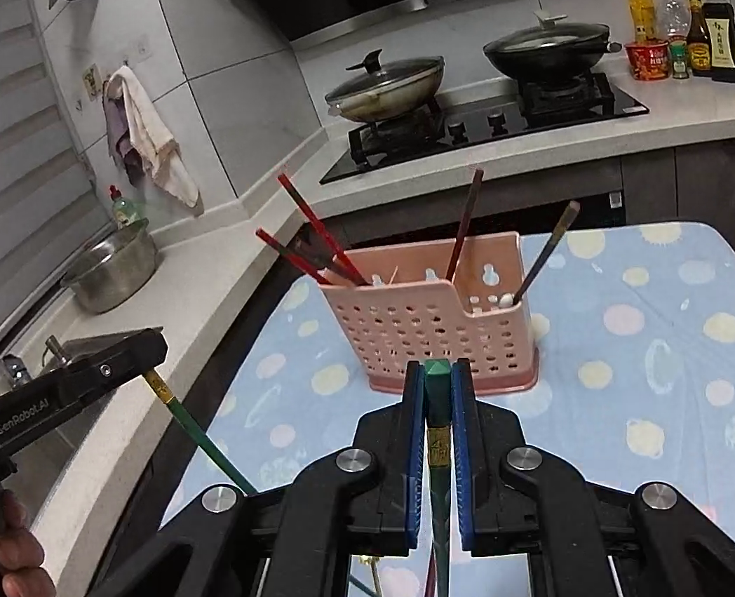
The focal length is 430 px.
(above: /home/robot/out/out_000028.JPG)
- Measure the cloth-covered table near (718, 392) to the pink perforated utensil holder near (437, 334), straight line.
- 10.7 inches or so.
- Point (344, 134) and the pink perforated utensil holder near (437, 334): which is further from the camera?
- I'd go with point (344, 134).
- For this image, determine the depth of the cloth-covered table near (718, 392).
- About 11.5 inches from the camera.
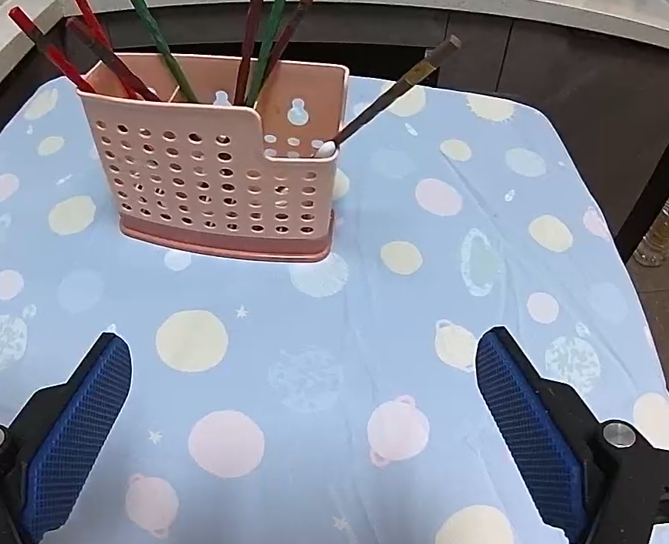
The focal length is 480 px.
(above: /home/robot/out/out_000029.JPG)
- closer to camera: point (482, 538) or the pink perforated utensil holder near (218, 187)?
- Point (482, 538) is the nearer one.
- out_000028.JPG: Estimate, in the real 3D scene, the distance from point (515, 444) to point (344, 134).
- About 56.4 inches.
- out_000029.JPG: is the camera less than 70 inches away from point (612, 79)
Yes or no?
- Yes.
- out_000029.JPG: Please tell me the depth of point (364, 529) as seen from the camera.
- Maybe 10.4 inches.
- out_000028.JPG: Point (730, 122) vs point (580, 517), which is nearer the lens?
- It looks like point (580, 517) is nearer.
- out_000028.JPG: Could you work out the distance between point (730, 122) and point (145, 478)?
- Roughly 44.4 inches.
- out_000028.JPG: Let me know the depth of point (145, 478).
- Maybe 18.6 inches.
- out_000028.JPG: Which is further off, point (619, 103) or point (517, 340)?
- The more distant is point (619, 103).
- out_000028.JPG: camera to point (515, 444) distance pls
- Roughly 3.5 inches.
